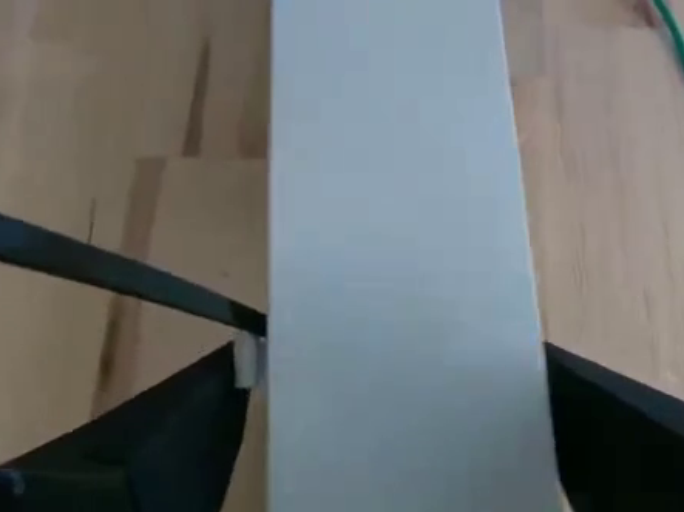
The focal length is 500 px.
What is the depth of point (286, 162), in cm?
9.3
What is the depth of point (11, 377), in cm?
13.8
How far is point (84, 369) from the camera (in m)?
0.139
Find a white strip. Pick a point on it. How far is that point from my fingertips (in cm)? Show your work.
Where the fingertips would meet: pixel (392, 365), depth ≈ 10.9 cm
White strip: pixel (411, 446), depth ≈ 8.0 cm
Ahead = object depth − fingertip depth = 8.0 − 10.9 = -2.9 cm
Right of the fingertips ≈ 0.0 cm
Down from the fingertips ≈ 0.8 cm
Straight-line distance = √(ahead² + right² + down²) = √((-2.9)² + 0.0² + 0.8²) = 3.0 cm
